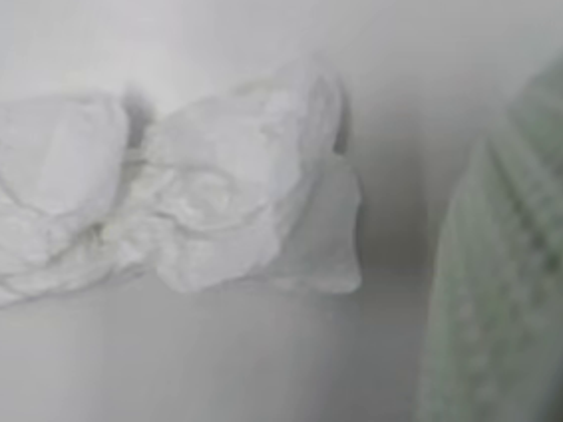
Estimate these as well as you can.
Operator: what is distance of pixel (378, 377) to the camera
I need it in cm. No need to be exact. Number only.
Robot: 21
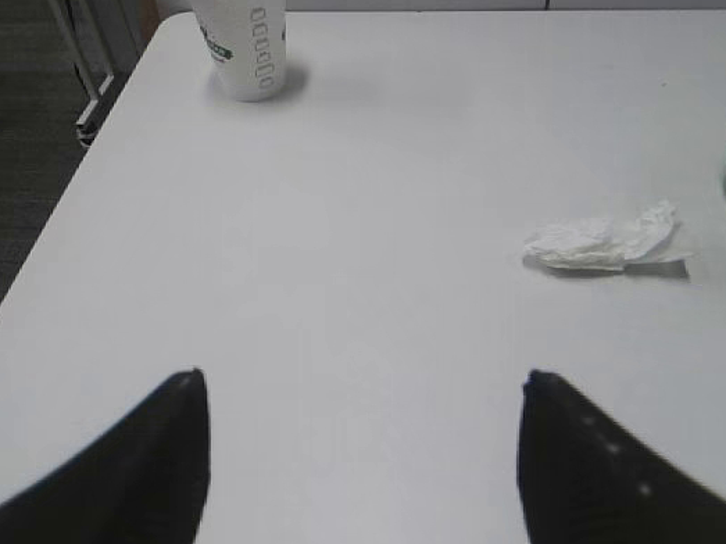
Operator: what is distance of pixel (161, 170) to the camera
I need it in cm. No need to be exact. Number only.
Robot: 54
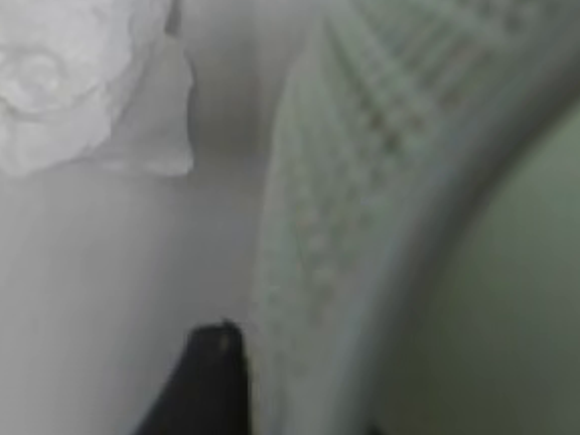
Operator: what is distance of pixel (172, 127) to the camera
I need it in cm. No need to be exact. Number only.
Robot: 19
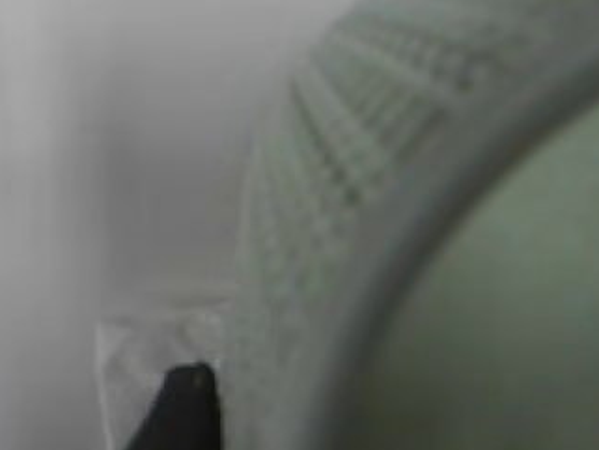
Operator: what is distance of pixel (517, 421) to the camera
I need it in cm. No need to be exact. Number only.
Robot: 17
